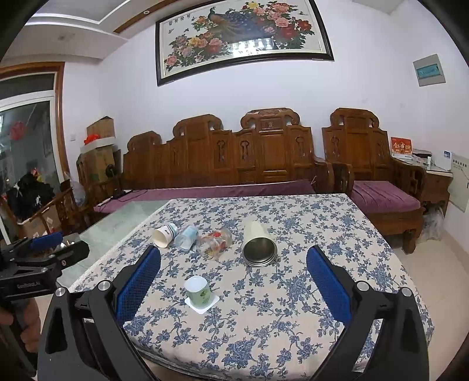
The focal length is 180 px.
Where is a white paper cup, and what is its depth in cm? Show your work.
Position in the image: (164, 234)
Endpoints: (161, 226), (169, 244)
Apparent size = sqrt((169 - 161)**2 + (244 - 226)**2) = 20 px
Real size ~ 6.6 cm
Depth = focal length * real size / apparent size = 180 * 6.6 / 20 = 59.4 cm
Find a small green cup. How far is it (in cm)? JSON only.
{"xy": [198, 291], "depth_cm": 32.1}
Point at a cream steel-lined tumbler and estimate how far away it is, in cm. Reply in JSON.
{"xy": [259, 244], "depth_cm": 47.9}
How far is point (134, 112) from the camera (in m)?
1.78
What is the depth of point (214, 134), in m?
1.62
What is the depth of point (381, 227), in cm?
82.6
